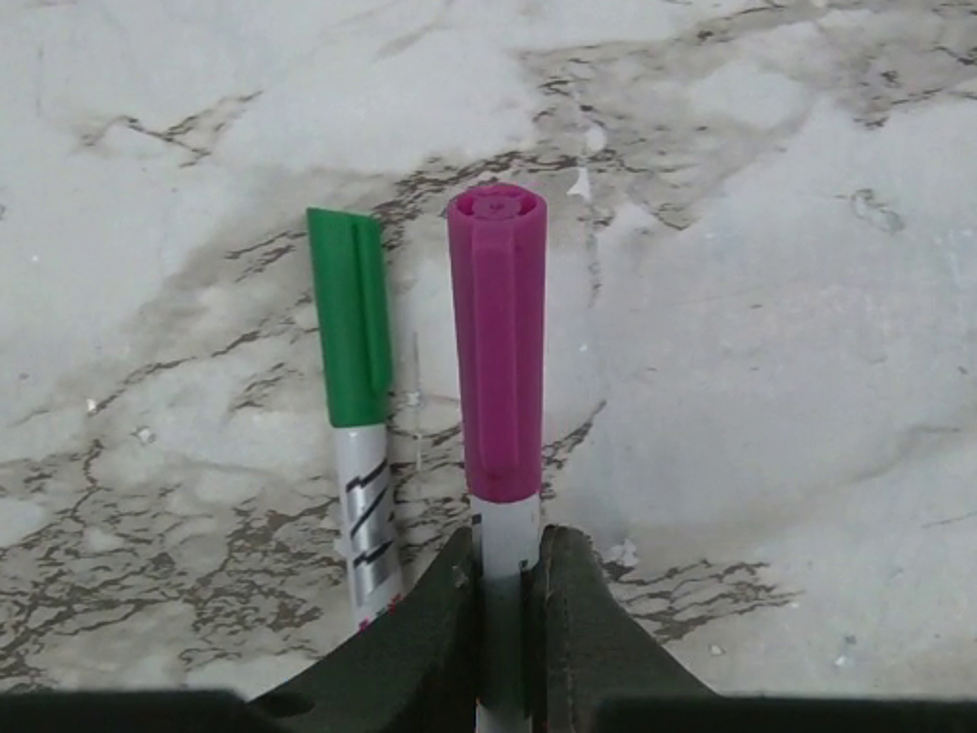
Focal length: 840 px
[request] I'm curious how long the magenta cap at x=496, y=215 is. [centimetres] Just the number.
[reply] 4.6
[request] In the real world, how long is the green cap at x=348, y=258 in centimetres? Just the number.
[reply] 3.9
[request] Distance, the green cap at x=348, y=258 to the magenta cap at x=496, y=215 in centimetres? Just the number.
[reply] 5.8
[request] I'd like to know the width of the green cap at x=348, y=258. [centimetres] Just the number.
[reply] 1.2
